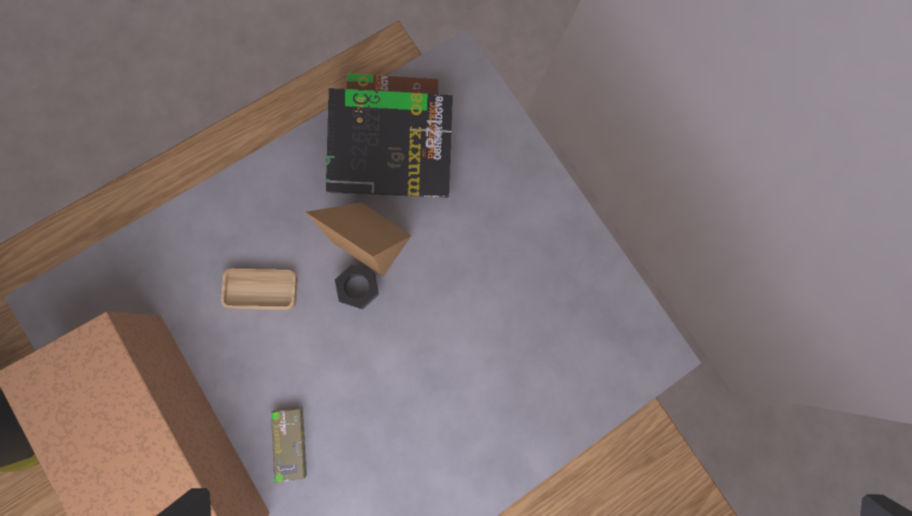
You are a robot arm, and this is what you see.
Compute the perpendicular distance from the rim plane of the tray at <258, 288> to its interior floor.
0.008 m.

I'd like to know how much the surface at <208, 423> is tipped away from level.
90°.

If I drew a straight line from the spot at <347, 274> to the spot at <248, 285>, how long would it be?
0.101 m.

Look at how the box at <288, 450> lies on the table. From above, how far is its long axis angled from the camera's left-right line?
84°.

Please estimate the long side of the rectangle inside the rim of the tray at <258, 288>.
0.064 m.

